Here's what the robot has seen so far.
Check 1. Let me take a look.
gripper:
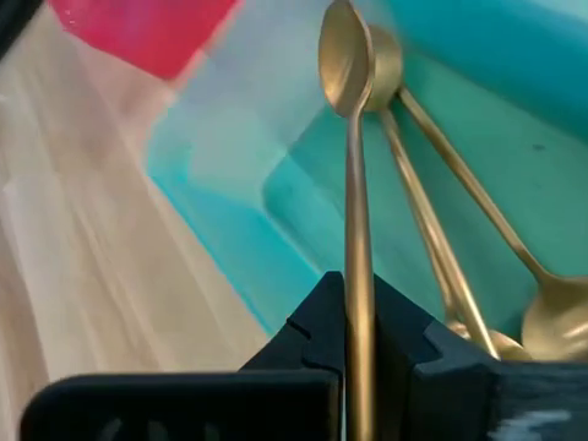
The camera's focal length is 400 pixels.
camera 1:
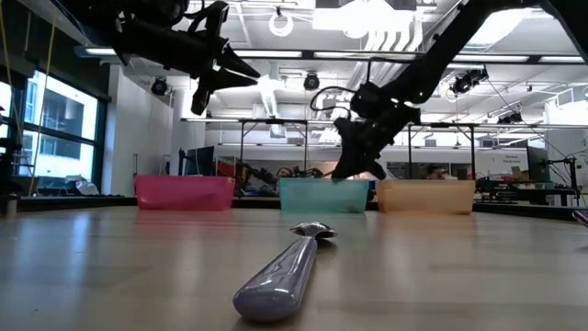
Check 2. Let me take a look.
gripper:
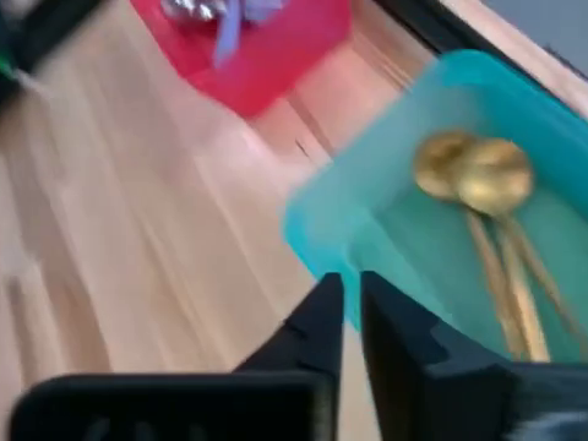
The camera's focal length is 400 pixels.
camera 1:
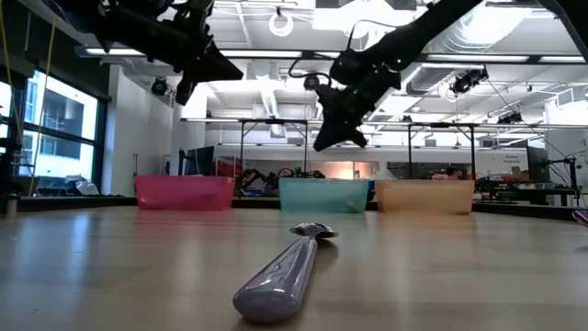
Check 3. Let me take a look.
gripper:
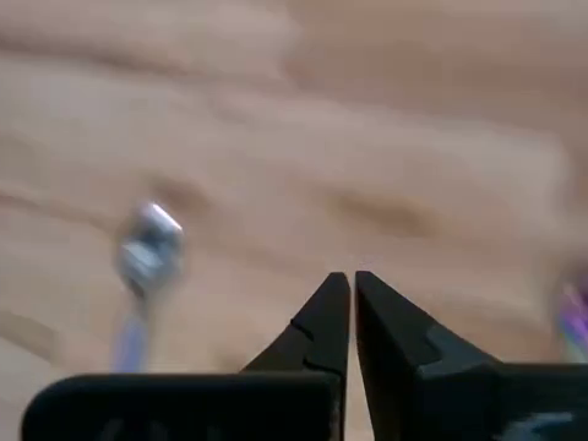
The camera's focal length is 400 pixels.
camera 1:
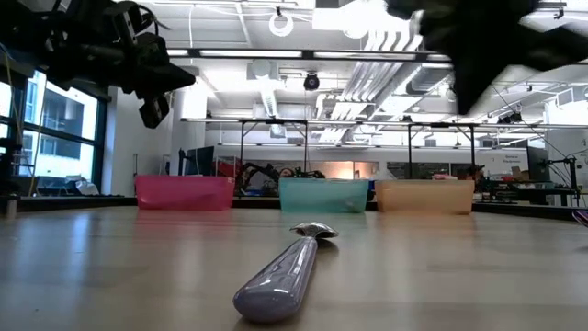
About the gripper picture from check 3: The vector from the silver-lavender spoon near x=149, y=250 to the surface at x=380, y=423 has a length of 8.8 in.
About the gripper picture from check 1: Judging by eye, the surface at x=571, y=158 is 5.6 in from the camera.
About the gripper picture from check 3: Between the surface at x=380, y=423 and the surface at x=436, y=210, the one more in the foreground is the surface at x=380, y=423.
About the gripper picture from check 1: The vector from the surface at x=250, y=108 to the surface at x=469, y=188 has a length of 5.5 in.
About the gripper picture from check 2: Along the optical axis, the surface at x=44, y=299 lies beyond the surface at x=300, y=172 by 2.9 in.
